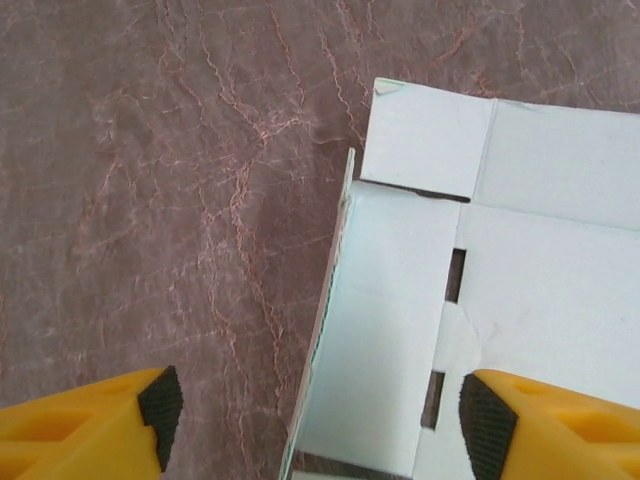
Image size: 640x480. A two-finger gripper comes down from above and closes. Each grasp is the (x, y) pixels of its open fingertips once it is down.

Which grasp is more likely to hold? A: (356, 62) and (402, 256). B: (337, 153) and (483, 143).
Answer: A

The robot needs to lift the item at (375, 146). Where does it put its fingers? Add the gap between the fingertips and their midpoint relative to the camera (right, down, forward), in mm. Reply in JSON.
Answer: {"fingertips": [[415, 222], [421, 83]], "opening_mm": 59, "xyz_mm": [41, -36, 154]}

